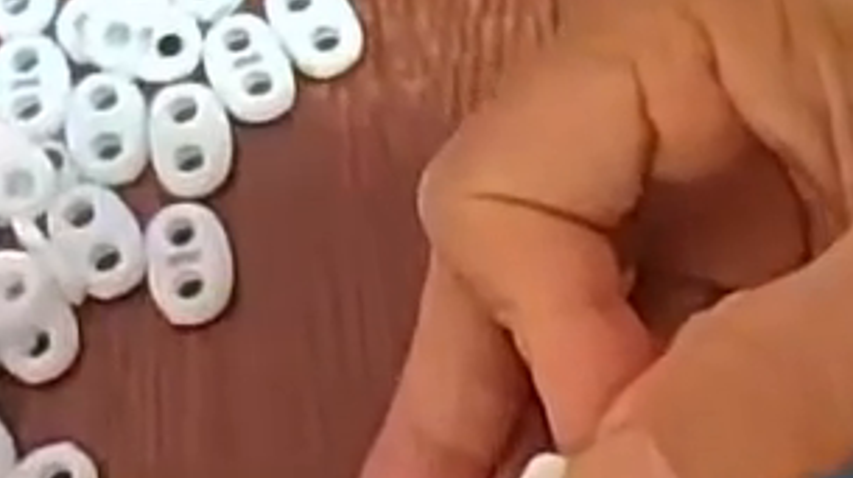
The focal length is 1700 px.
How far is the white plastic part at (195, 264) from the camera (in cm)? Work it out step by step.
Opposite edges: (190, 202), (190, 327)
Physical span ~ 2.3 cm
Span in pixels = 327 - 202 = 125 px
Distance from the camera = focal length * physical span / span in pixels = 1700 * 2.3 / 125 = 31.3 cm
